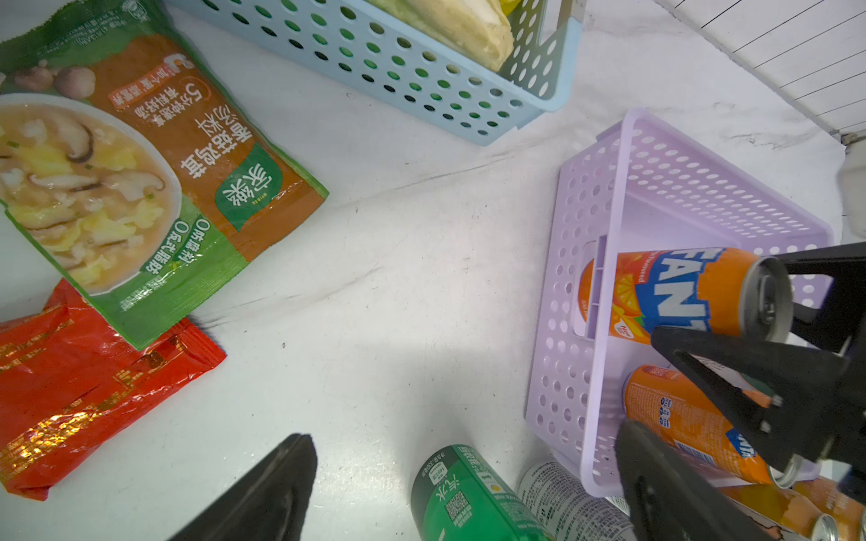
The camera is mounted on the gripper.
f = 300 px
In the plane at right angles to the fingers, the tool must move to align with the green can by 0.4 in right and 4.3 in down.
Before approaching the barcode at (693, 451), the arm must first move 7.9 in right and 5.8 in down.
Depth aside, aligning with the soup packet at (149, 190) needs a move of 6.3 in left and 2.0 in up.
The soup packet at (149, 190) is at a depth of 6.3 in.
